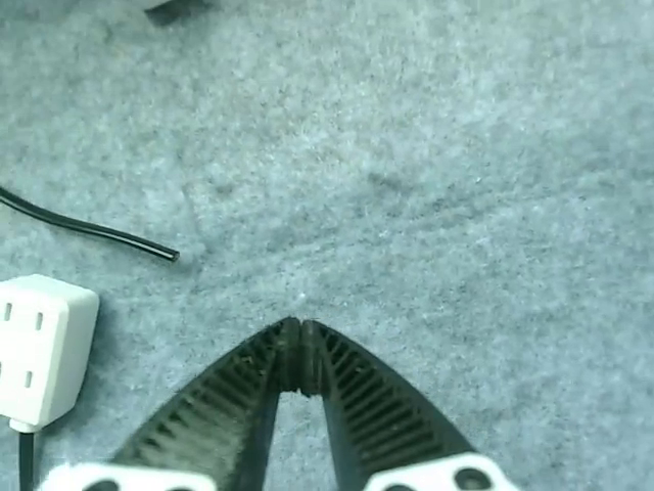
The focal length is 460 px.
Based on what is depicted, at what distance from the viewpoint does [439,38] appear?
0.570 feet

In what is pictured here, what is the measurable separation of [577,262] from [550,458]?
70 mm

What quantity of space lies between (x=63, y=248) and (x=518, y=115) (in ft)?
0.604

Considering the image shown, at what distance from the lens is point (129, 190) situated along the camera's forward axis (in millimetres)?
185

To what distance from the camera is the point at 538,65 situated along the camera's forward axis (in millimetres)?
169

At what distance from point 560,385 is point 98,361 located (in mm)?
174

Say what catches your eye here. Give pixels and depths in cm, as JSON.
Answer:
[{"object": "white socket block", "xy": [35, 348], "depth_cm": 16.0}]

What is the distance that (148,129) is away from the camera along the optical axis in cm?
18.6

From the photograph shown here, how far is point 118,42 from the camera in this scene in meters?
0.189

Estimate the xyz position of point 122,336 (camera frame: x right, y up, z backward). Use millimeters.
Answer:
(-85, -35, -182)

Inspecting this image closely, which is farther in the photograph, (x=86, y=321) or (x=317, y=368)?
(x=86, y=321)

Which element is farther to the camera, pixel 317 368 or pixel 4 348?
pixel 4 348

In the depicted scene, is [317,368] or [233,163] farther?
[233,163]

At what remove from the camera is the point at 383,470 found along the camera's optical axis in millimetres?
81

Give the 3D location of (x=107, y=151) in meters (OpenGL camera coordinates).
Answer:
(-0.093, 0.038, -0.187)

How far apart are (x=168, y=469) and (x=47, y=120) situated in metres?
0.172

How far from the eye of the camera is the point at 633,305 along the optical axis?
0.528 feet

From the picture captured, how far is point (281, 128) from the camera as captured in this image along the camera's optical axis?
179mm
